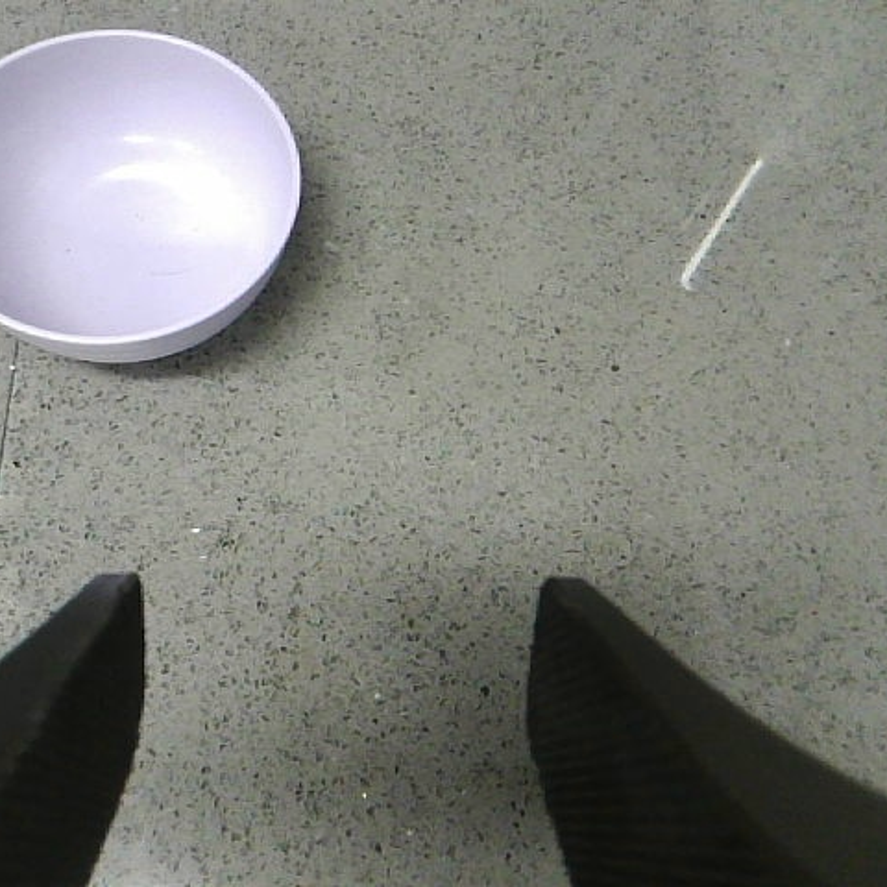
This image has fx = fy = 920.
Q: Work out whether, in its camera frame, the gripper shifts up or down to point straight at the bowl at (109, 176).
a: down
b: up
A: b: up
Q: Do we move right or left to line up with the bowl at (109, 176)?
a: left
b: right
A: a: left
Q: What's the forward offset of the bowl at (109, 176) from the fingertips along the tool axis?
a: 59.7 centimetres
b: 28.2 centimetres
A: b: 28.2 centimetres
